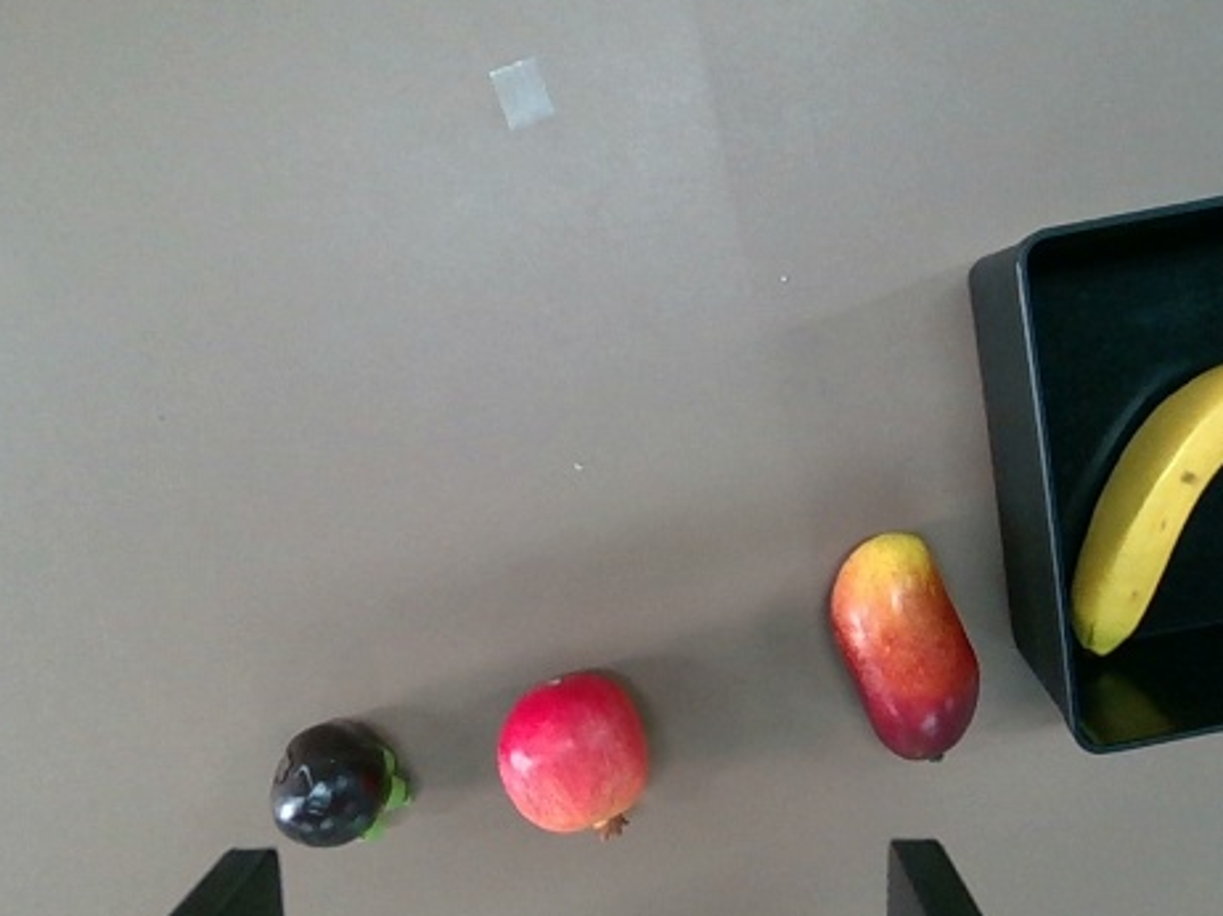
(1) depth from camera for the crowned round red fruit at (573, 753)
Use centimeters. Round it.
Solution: around 50 cm
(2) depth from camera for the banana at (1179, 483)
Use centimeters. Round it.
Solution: around 51 cm
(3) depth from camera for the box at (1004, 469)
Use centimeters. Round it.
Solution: around 52 cm
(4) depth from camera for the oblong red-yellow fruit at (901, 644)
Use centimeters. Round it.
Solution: around 51 cm
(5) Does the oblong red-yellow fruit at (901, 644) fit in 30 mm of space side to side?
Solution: no
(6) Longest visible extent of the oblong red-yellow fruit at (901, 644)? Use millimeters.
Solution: around 112 mm
